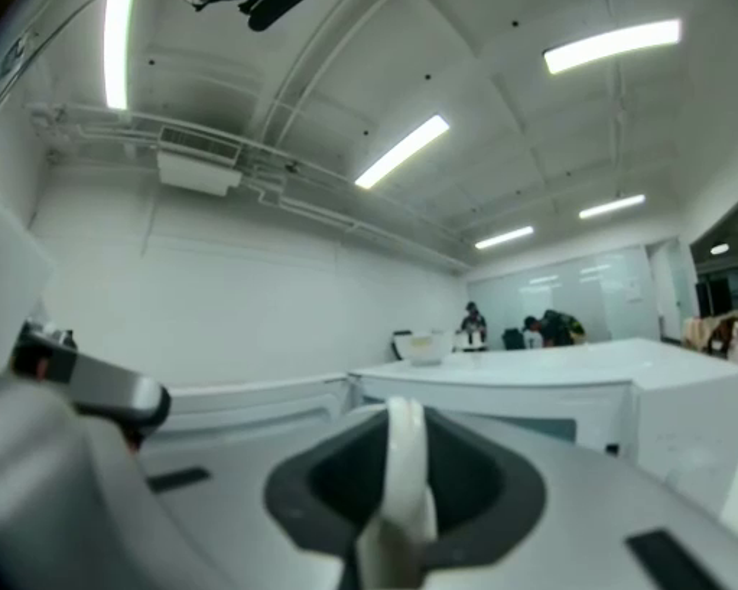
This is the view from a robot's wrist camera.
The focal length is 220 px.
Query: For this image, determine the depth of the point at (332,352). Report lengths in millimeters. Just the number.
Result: 3174
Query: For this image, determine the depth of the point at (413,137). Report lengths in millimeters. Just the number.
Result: 1736
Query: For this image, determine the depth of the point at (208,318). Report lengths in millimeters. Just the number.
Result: 2360
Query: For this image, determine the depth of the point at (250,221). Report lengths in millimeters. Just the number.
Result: 2886
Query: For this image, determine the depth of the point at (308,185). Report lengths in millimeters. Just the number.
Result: 3267
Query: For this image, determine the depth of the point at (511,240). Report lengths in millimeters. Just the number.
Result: 4667
